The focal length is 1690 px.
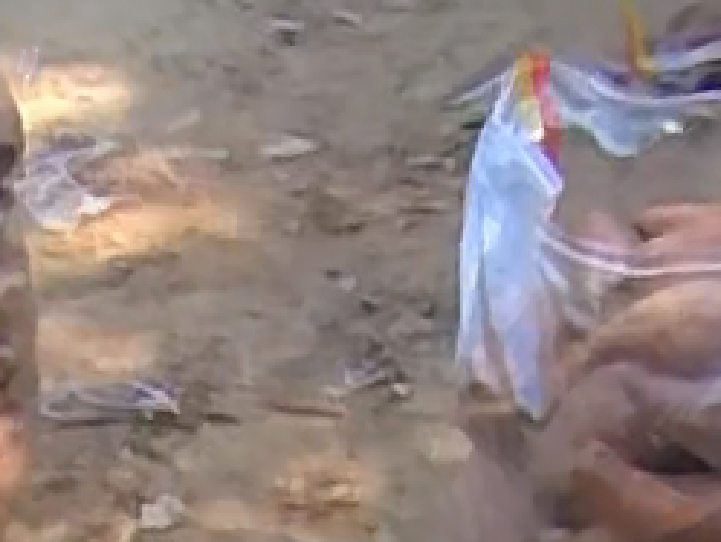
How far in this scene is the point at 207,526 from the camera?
1.941 metres

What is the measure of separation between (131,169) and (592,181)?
1845mm

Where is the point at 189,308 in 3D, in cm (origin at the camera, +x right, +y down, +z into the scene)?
(-25.0, 5.5, 248.2)

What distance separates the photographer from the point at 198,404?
84.71 inches

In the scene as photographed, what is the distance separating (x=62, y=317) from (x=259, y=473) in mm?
651

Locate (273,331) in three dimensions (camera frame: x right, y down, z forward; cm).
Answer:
(-12.4, 8.7, 242.8)

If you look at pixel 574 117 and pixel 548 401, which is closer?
pixel 548 401

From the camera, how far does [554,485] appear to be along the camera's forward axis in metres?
1.016

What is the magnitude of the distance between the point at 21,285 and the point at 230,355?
0.475 metres

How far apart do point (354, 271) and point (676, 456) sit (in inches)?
58.54

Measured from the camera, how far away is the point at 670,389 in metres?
0.982

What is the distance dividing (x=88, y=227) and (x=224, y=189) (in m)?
0.242

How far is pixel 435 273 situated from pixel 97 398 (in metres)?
0.523

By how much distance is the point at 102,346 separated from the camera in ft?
8.184

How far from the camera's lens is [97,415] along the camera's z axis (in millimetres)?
2186

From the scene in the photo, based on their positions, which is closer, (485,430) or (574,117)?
(485,430)

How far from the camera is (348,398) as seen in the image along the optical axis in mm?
2155

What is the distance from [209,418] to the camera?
2127 mm

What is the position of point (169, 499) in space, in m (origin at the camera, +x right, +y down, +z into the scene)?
(-0.224, 0.268, 1.990)

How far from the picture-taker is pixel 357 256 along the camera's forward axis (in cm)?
247.7
